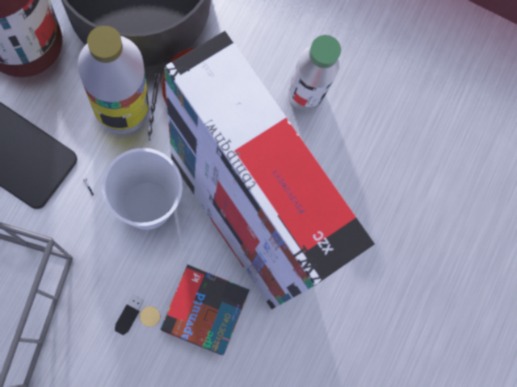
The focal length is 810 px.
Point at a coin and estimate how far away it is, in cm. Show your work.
Location: (149, 316)
Edge pixels: (140, 316), (160, 316)
Apparent size = 160 - 140 = 20 px
True size ≈ 2.1 cm
Distance = focal length · true size / apparent size = 810 · 2.1 / 20 = 85.0 cm
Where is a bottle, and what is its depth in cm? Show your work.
Location: (114, 81)
Edge pixels: (85, 90), (143, 69)
Apparent size = √((143 - 85)² + (90 - 69)²) = 62 px
True size ≈ 5.9 cm
Distance = focal length · true size / apparent size = 810 · 5.9 / 62 = 77.1 cm
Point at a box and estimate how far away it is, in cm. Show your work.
Location: (256, 174)
Edge pixels: (176, 60), (324, 278)
Apparent size = √((324 - 176)² + (278 - 60)²) = 263 px
True size ≈ 19.5 cm
Distance = focal length · true size / apparent size = 810 · 19.5 / 263 = 60.1 cm
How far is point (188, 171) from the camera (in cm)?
81.0
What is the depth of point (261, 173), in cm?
58.8
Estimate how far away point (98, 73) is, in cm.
73.8
